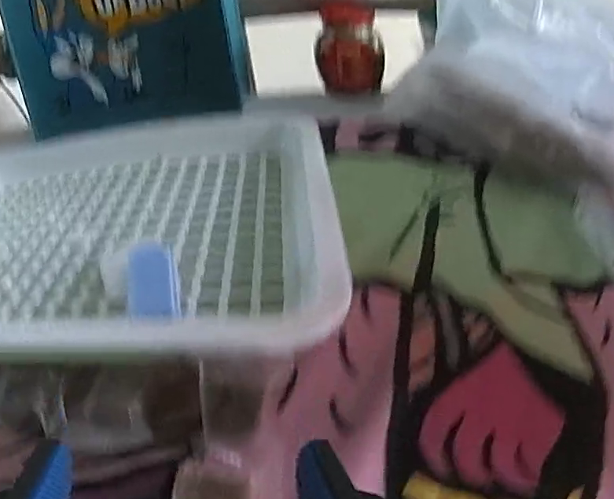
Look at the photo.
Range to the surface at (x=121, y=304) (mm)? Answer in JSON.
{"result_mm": 231}
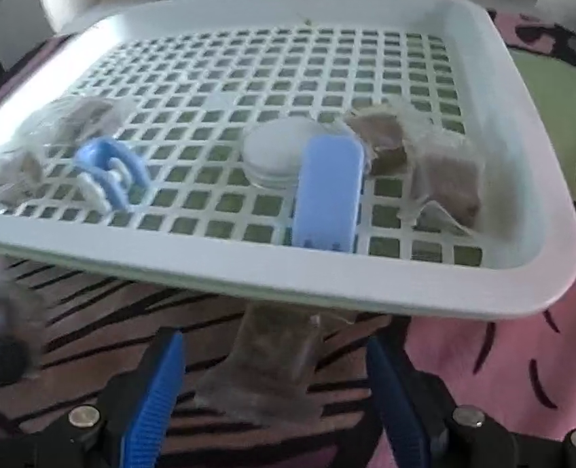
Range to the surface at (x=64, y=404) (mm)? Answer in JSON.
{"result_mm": 131}
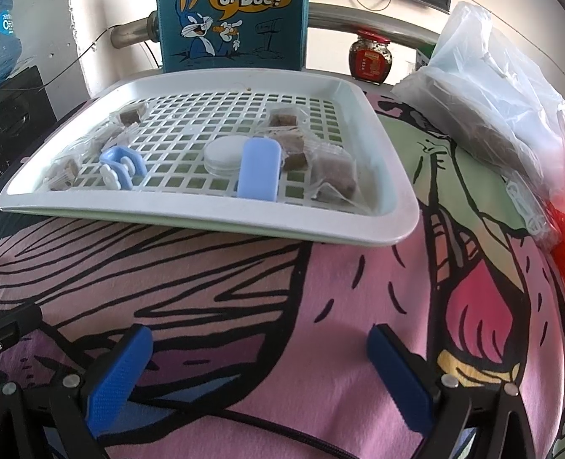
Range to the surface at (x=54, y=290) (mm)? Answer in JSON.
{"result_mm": 111}
